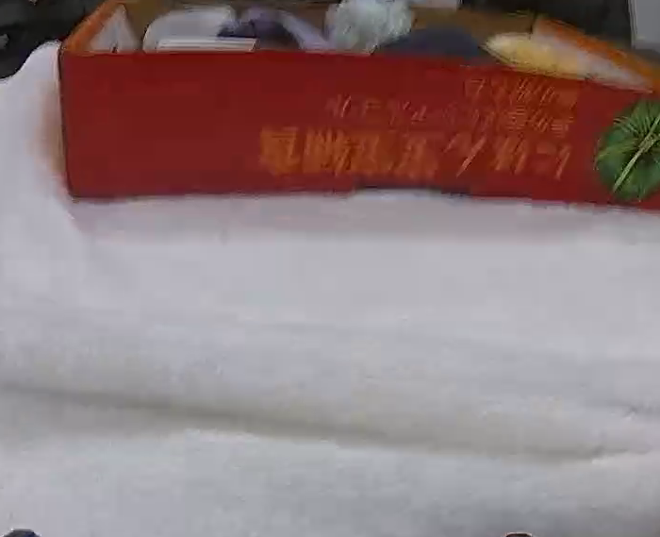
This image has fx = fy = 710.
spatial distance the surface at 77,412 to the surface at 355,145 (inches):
7.2
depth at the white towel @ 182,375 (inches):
6.9
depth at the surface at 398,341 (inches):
8.3
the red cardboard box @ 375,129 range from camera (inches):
12.1
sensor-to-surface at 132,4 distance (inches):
18.1
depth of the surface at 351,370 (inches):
7.2
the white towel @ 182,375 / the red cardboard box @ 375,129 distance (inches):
6.6
